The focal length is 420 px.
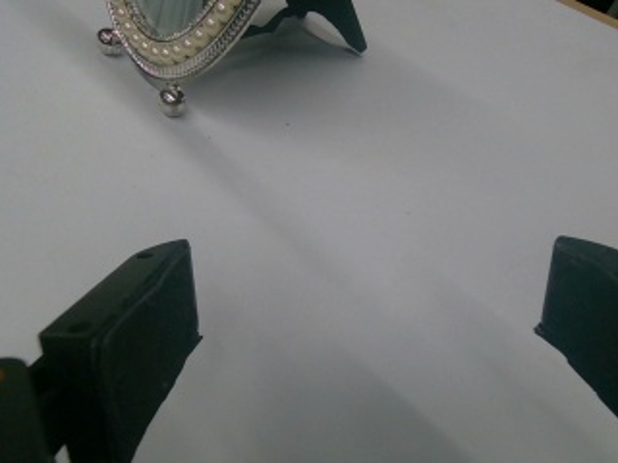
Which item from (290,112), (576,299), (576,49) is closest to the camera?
(576,299)

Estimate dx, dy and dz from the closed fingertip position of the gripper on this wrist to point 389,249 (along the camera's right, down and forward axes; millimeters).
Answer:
(15, 0, 46)

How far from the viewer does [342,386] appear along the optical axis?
0.12 meters

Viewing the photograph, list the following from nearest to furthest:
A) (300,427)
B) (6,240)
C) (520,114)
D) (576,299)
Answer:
(576,299)
(300,427)
(6,240)
(520,114)

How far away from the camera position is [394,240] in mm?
161

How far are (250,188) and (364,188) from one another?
0.05 m

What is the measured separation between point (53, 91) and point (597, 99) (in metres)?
0.31

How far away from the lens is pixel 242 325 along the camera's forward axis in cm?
13.2

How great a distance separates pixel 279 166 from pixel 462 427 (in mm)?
117

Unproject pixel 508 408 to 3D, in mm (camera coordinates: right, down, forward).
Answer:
(62, 55, 126)

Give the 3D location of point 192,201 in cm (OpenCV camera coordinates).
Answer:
(-4.3, -1.1, 16.0)

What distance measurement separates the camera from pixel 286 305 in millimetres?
138

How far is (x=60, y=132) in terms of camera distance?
0.17 m

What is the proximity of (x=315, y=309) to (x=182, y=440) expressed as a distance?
0.05m

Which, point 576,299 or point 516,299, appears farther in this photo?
point 516,299

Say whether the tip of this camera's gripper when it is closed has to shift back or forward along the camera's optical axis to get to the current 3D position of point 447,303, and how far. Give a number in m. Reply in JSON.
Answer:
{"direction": "forward", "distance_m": 0.035}

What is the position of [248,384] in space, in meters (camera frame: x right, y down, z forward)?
(-0.017, 0.044, 0.121)

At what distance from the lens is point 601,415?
0.13 m

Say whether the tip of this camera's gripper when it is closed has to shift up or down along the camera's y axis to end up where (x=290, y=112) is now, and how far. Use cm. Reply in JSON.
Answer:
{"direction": "up", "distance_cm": 6.3}

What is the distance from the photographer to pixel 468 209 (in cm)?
17.8

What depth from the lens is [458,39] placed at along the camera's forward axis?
0.28 meters

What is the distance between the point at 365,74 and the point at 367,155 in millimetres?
70

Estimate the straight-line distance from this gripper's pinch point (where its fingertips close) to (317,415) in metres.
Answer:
0.05

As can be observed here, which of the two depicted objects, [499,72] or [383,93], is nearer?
[383,93]

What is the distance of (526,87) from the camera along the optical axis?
25.2cm

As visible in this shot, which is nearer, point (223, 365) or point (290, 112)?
point (223, 365)

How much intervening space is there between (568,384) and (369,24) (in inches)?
9.36
